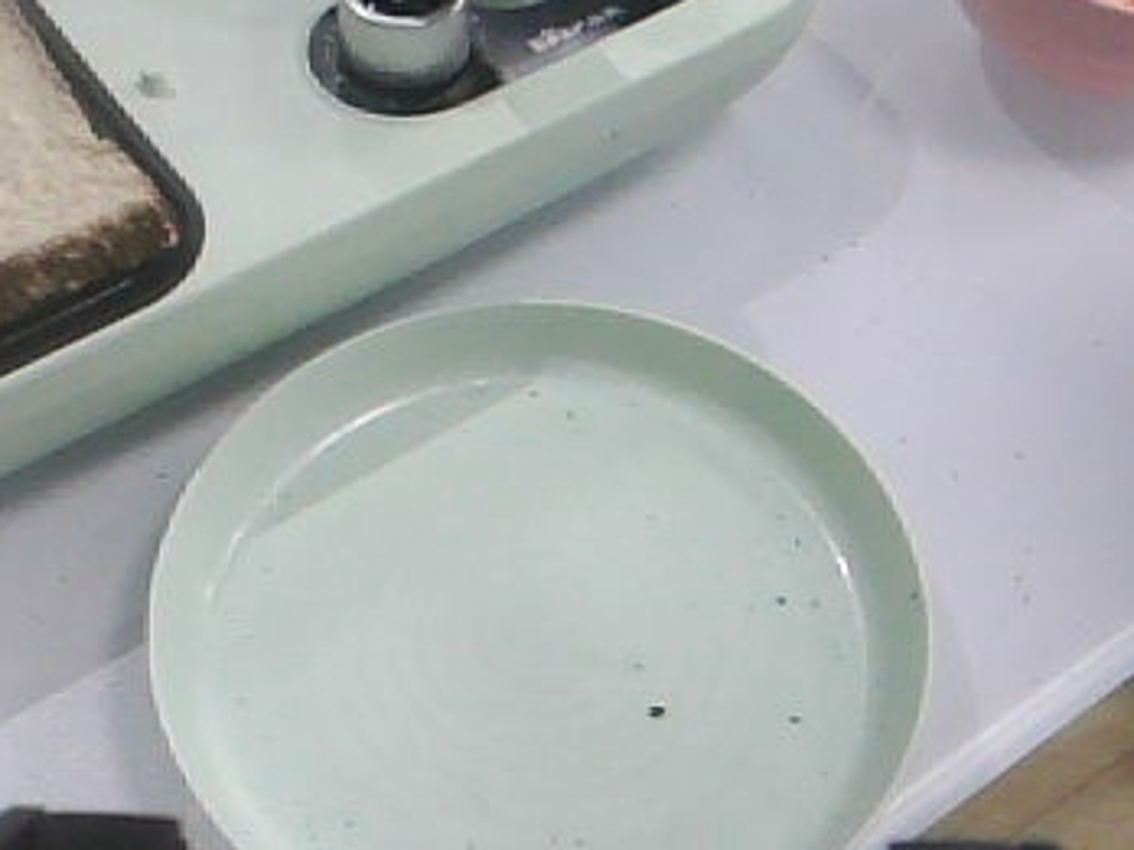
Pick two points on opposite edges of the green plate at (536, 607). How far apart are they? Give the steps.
Real span ≈ 18.3 cm
Opposite edges: (151, 641), (927, 641)
Span in the image = 927 − 151 = 776 px
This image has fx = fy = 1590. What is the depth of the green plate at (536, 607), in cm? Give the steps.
Depth = focal length × real span / span in the image = 1590 × 18.3 / 776 = 37.5 cm
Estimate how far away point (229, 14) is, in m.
0.425
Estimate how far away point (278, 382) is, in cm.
40.8
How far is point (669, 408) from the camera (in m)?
0.430
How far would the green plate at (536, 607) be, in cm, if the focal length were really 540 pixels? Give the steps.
Depth = focal length × real span / span in the image = 540 × 18.3 / 776 = 12.7 cm
